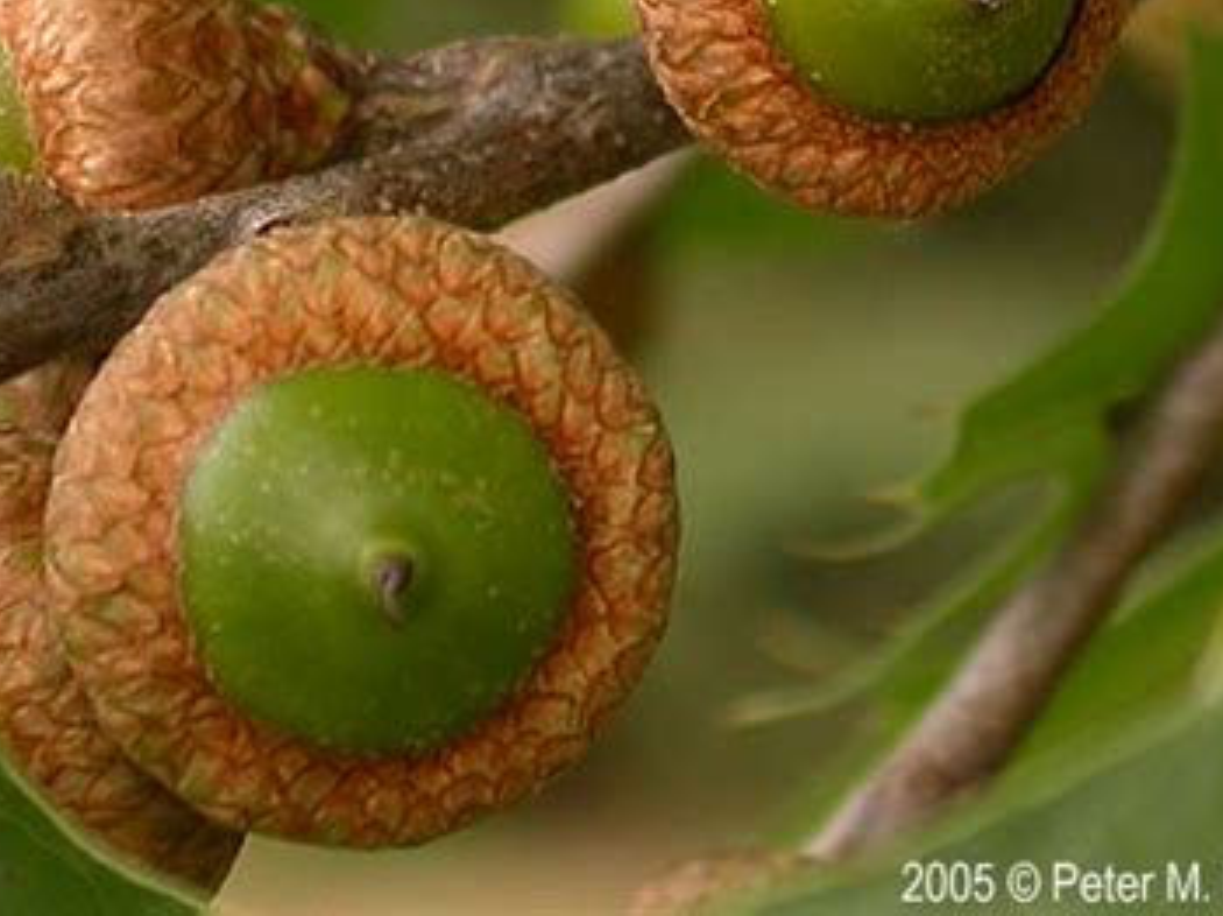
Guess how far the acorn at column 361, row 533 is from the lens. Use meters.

0.151

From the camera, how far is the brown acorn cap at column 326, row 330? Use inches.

6.0

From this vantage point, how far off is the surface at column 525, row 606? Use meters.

0.153

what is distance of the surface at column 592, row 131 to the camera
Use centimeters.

16.7

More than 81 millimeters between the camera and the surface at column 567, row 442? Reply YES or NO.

YES

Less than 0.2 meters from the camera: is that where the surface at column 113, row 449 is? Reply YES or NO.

YES

